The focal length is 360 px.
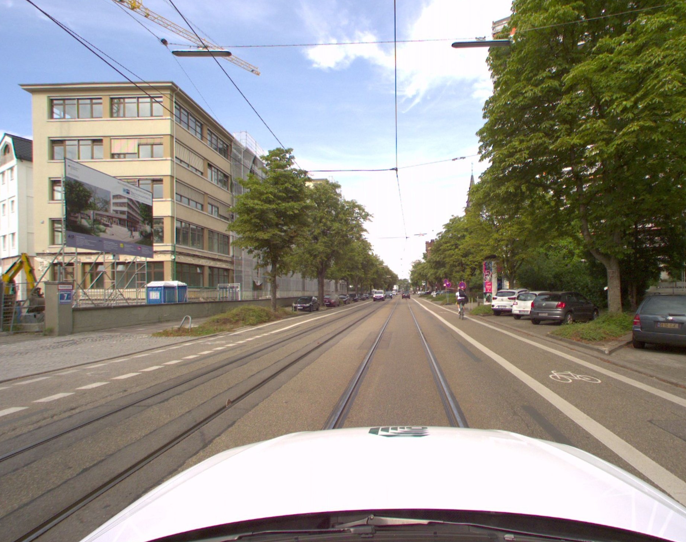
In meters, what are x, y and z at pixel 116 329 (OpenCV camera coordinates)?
(-9.72, 2.56, 17.20)

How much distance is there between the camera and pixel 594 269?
19.1 metres

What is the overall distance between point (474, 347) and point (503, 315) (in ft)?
42.0

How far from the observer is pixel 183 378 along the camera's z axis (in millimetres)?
6979

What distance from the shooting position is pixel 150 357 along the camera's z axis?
9987mm

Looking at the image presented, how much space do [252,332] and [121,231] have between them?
27.7 feet

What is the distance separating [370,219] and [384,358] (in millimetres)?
29863

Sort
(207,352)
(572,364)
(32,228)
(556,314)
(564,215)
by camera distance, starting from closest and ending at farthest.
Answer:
(572,364)
(207,352)
(556,314)
(564,215)
(32,228)

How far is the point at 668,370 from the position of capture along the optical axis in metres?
5.83

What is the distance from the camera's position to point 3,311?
15282 millimetres

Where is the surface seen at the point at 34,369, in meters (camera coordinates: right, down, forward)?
(-6.89, 2.24, 9.16)

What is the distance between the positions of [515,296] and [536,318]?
5.29 metres

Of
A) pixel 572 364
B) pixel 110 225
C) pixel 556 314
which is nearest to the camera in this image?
pixel 572 364

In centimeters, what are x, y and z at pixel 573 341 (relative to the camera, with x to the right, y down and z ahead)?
(645, 193, 911)

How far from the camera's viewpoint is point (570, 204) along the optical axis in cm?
1494

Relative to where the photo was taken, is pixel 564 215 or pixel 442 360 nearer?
pixel 442 360

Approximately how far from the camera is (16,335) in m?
15.2

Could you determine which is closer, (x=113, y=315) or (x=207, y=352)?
(x=207, y=352)

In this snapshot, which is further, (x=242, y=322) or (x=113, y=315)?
(x=242, y=322)

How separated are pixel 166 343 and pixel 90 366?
4275 mm

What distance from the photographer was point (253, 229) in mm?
23627

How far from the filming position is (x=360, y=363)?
7.63 meters

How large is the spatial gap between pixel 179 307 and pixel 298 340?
507 inches
